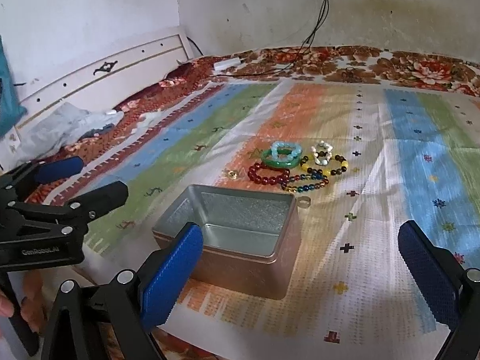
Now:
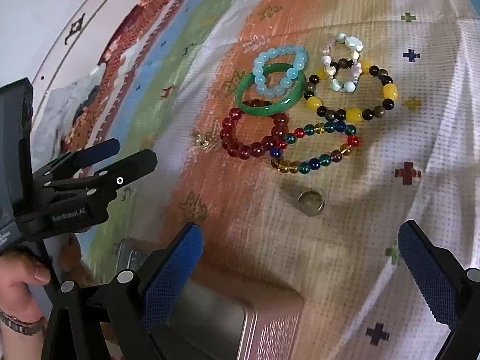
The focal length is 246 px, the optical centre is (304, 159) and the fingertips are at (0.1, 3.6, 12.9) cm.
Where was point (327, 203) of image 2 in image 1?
[312, 203]
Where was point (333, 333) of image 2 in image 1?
[320, 252]
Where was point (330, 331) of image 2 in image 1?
[318, 252]
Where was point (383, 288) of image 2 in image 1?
[345, 230]
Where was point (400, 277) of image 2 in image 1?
[354, 225]
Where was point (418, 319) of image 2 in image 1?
[367, 239]
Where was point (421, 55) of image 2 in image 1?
[361, 153]
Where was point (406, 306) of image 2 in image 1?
[359, 235]
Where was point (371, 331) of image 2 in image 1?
[343, 247]
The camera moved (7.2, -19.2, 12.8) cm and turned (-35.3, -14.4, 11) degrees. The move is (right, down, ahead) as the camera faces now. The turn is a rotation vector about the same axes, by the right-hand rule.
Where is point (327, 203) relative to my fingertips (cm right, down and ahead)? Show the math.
In image 1: (312, 203)
Lens distortion: small
Corrected for the turn = (312, 203) rotated by (35.3, 14.4, -11) degrees = (374, 32)
Shift in y = 32 − 203 = -171 px
Pixels from centre = 32 − 159 = -127 px
Depth = (focal length × move down − pixels from centre × move ahead) / shift = (246 × (-19.2) − (-127) × 12.8) / (-171) = (-4723.2 − (-1625.6)) / (-171) = -3097.6 / (-171) = 18.1 cm
Right of the camera = (x − centre x) × depth / focal length = (327 − 304) × 18.1 / 246 = 1.7 cm
Down from the camera = (y − centre y) × depth / focal length = (203 − 159) × 18.1 / 246 = 3.2 cm
Offset = (right, down, depth) − fingertips = (1.7, 3.2, 18.1) − (0.1, 3.6, 12.9) = (1.6, -0.4, 5.2) cm
Is that point where the fingertips would close? no
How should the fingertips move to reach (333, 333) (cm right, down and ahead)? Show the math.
In image 1: (320, 252)
Lens distortion: too large to triangulate
Estimated depth ≈ 13.6 cm
Right of the camera ≈ 2.0 cm
Down from the camera ≈ 11.9 cm
Offset = (right, down, depth) − fingertips = (2.0, 11.9, 13.6) − (0.1, 3.6, 12.9) = (1.9, 8.3, 0.7) cm
Is that point where the fingertips would close? no
